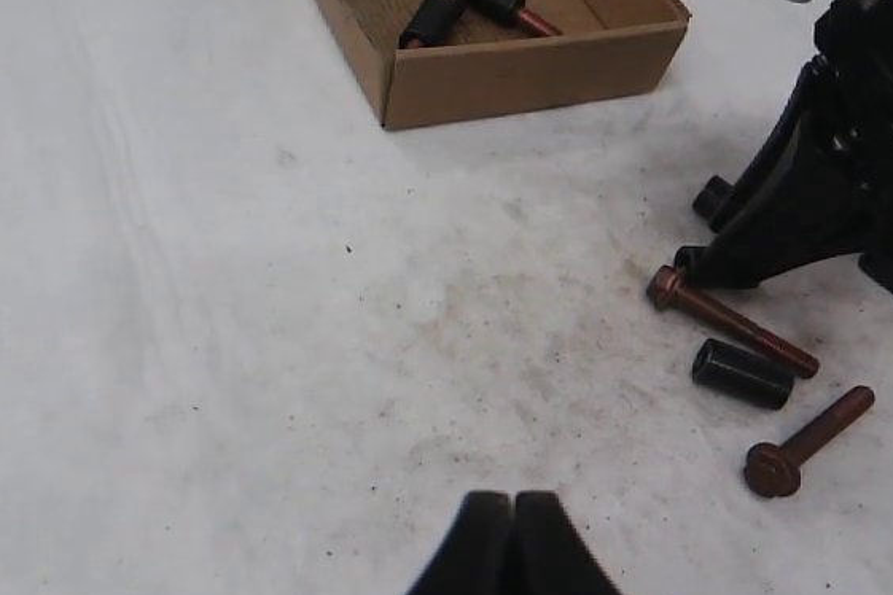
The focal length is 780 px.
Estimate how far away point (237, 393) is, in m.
0.263
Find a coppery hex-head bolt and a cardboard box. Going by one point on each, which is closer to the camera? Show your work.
Coppery hex-head bolt: pixel (772, 474), depth ≈ 27.5 cm
Cardboard box: pixel (454, 93), depth ≈ 34.7 cm
Compare the depths: 27.5 < 34.7
Closer: coppery hex-head bolt
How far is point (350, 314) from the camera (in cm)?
29.1
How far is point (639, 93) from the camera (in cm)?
40.6
